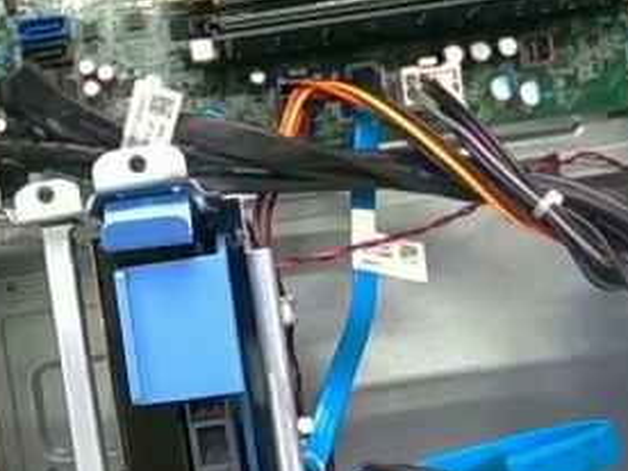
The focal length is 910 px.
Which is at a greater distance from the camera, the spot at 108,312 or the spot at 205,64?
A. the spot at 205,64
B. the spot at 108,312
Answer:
A
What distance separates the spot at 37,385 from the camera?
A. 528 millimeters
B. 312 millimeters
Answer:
B
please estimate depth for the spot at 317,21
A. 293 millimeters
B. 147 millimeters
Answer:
A
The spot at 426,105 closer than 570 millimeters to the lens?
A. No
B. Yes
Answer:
B
